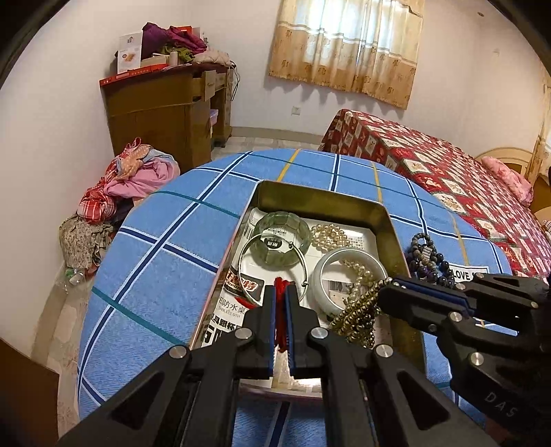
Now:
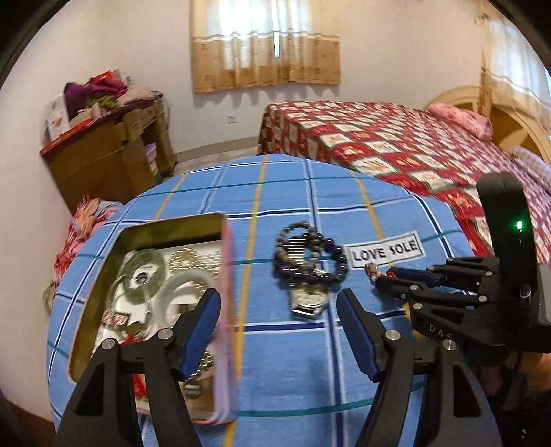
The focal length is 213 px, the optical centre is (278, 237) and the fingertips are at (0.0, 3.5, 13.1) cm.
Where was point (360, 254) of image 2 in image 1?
[455, 273]
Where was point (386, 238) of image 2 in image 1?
[470, 266]
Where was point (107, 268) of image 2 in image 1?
[244, 220]
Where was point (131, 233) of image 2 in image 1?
[267, 189]
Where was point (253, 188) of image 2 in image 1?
[374, 189]
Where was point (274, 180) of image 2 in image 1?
[389, 188]
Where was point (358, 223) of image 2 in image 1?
[453, 248]
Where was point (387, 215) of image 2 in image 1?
[471, 248]
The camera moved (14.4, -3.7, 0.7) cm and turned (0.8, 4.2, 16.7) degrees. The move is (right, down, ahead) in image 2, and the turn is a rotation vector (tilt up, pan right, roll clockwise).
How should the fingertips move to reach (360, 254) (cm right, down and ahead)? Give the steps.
Same point in image 1: (455, 273)
Lens distortion: too large to triangulate
Depth by eye ≈ 22.6 cm
Right of the camera ≈ 9.2 cm
Down from the camera ≈ 2.0 cm
From the fingertips = (right, down, depth) − fingertips = (9.2, 2.0, 22.6) − (0.0, 3.5, 13.1) = (9.2, -1.5, 9.5) cm
Between the fingers? no
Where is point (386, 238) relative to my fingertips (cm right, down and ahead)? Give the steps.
Same point in image 1: (470, 266)
Lens distortion: too large to triangulate
Depth by eye ≈ 23.2 cm
Right of the camera ≈ 13.0 cm
Down from the camera ≈ 0.2 cm
From the fingertips = (right, down, depth) − fingertips = (13.0, 0.2, 23.2) − (0.0, 3.5, 13.1) = (13.0, -3.3, 10.1) cm
Between the fingers? no
